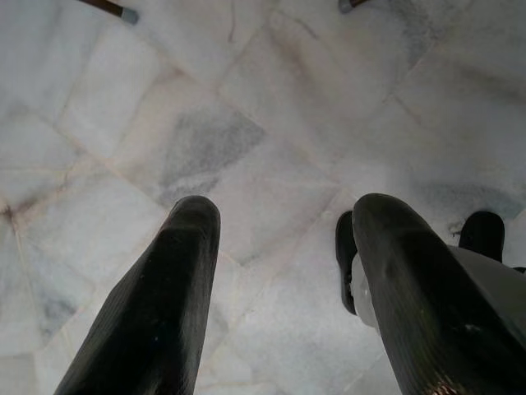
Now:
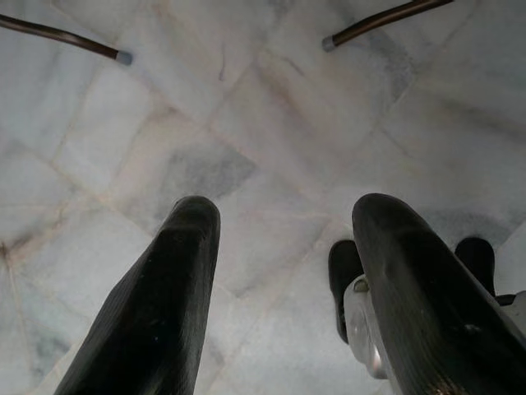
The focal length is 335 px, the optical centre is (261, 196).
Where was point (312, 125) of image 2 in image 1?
[324, 92]
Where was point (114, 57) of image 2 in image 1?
[119, 15]
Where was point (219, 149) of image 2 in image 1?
[227, 114]
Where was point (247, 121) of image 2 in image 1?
[257, 86]
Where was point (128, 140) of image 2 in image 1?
[134, 103]
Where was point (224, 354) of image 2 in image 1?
[229, 320]
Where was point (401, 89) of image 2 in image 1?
[418, 55]
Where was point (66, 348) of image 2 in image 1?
[73, 311]
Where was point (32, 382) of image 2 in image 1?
[41, 341]
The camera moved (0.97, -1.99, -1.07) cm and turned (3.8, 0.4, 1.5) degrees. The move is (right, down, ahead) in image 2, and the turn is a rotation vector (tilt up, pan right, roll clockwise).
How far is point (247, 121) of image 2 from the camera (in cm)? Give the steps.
Match in image 1: (257, 86)
Lens distortion: small
Corrected for the turn = (257, 86) rotated by (-3.8, -0.4, -1.5) degrees = (252, 110)
Shift in y = 110 - 121 = -11 px
Pixels from centre = 110 - 196 = -86 px
Depth = (focal length * move down - pixels from centre * move ahead) / shift = (335 * (-1.99) - (-86) * (-1.07)) / (-11) = (-666.65 - 92.02) / (-11) = -758.67 / (-11) = 69.0 cm
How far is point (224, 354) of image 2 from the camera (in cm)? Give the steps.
Match in image 1: (229, 320)
Lens distortion: small
Corrected for the turn = (229, 320) rotated by (-3.8, -0.4, -1.5) degrees = (229, 347)
Shift in y = 347 - 354 = -7 px, too small to triangulate
Depth by eye: about 66.5 cm
